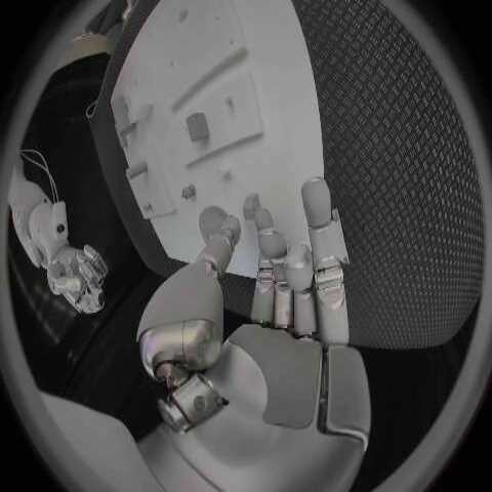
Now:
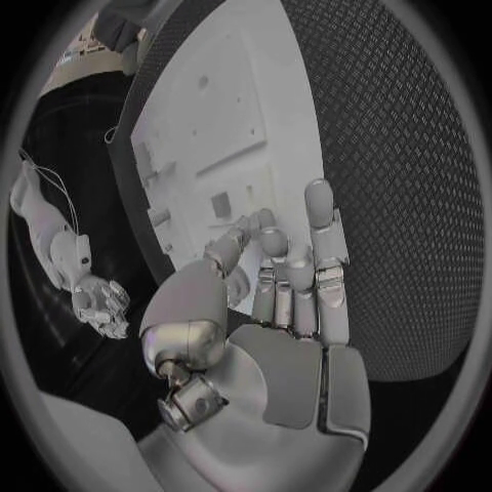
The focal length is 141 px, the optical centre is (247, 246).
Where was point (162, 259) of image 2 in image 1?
[143, 225]
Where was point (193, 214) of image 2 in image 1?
[170, 157]
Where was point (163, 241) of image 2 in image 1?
[142, 202]
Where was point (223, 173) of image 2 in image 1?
[202, 98]
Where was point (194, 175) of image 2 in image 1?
[171, 111]
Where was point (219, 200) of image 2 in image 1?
[195, 119]
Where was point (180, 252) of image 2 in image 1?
[160, 209]
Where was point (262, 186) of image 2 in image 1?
[244, 96]
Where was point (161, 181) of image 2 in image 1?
[139, 133]
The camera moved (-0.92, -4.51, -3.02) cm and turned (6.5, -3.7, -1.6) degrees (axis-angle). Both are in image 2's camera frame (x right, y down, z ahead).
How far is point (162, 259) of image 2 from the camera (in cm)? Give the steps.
Same point in image 1: (143, 225)
Lens distortion: too large to triangulate
Depth ≈ 41.3 cm
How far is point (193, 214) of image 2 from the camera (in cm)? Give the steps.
Same point in image 1: (170, 157)
Lens distortion: too large to triangulate
Depth ≈ 22.2 cm
